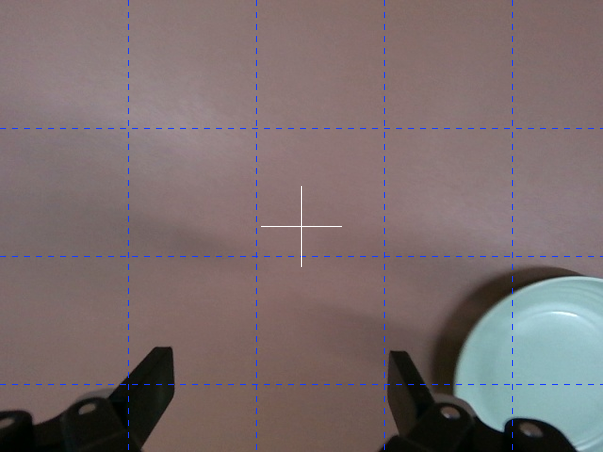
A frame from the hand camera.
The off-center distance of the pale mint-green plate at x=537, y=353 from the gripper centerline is 22.7 cm right.
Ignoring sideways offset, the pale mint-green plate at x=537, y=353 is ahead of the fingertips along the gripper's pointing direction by 16.7 cm.
